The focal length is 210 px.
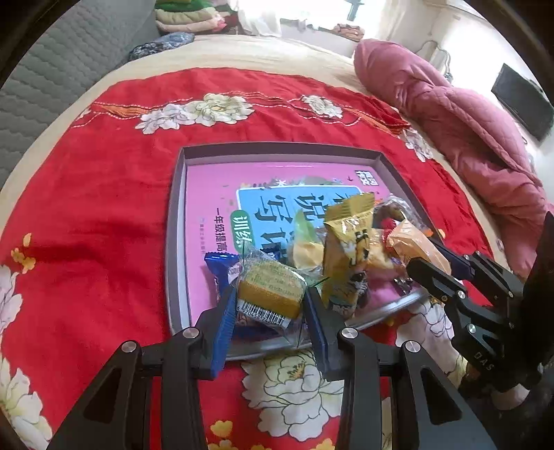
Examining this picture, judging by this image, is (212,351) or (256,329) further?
(256,329)

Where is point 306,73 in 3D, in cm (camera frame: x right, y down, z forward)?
(11.4, -55.7, 56.7)

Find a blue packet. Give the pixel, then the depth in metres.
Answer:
(220, 268), 0.163 metres

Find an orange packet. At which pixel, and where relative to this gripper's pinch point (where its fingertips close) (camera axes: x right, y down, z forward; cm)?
(412, 246), offset (11.1, -2.8, 1.3)

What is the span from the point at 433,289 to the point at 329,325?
3.74 inches

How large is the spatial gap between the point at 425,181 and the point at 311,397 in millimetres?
420

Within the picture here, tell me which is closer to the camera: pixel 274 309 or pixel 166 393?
pixel 166 393

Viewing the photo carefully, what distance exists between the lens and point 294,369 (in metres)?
0.145

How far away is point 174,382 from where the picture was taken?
51mm

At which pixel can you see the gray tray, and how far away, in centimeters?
(177, 222), 18.4 centimeters

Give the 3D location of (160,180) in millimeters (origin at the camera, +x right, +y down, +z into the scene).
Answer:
(-131, -67, 219)

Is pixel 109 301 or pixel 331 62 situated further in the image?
pixel 331 62

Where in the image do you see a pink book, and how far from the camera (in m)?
[277, 194], 0.242 m

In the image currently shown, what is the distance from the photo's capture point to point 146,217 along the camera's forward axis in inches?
7.24

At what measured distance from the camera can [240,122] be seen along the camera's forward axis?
30.7 cm

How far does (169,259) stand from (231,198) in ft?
0.343

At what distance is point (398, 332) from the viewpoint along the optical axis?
175 millimetres

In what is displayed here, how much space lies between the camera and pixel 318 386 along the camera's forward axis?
0.463ft

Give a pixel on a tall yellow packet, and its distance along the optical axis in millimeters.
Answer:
(348,249), 110 millimeters

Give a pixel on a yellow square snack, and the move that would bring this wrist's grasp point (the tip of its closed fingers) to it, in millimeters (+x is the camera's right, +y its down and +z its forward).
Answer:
[268,289], offset (-2, -6, -15)

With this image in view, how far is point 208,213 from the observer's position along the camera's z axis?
0.212m

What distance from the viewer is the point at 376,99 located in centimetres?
42.4
